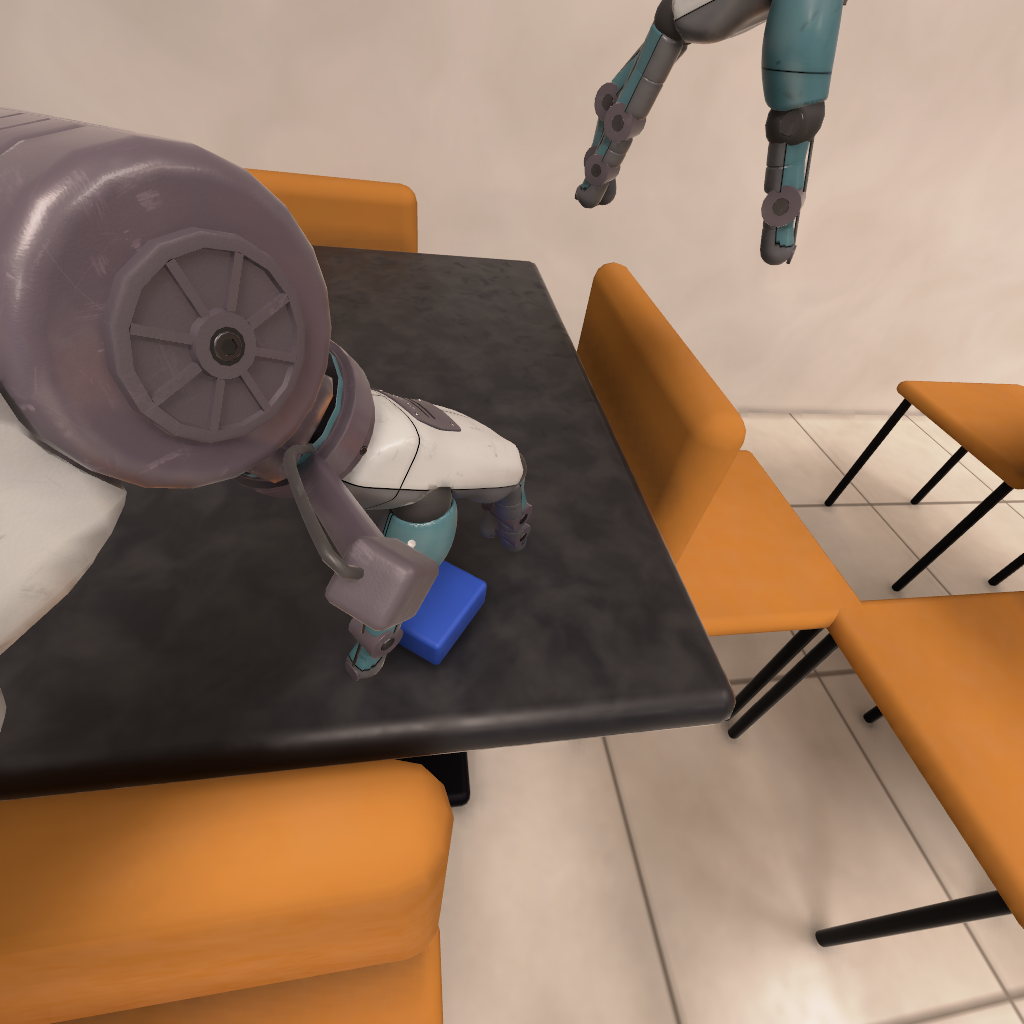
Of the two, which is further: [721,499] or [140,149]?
[721,499]

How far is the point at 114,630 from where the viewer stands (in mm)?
364

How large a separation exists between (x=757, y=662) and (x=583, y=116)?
4.899ft

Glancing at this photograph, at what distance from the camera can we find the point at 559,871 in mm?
936

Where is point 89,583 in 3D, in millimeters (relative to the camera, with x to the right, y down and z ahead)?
(-321, 54, 388)

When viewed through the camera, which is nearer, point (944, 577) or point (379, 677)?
point (379, 677)

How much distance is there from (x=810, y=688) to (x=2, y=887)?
1.453m

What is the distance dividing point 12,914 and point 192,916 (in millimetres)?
63

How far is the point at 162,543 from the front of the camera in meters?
0.422

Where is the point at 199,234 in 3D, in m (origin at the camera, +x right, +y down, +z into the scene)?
(-0.066, -0.059, 0.108)

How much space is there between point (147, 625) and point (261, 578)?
0.263 ft

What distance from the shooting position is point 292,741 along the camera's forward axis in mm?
329

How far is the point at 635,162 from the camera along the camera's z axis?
144.0 cm

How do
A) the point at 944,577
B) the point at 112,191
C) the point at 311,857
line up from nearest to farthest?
the point at 112,191, the point at 311,857, the point at 944,577

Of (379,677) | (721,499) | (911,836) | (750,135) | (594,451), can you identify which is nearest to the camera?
(379,677)

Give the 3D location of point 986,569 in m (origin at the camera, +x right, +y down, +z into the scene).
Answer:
(1.537, 0.186, 1.653)

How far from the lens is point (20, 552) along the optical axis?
0.356ft

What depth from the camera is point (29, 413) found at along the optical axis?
0.100 meters

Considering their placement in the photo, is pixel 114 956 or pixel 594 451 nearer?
pixel 114 956

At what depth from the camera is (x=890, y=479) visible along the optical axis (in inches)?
76.57

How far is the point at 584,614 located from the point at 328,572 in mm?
214

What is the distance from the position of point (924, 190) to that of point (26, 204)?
227.3 cm

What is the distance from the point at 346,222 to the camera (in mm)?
932
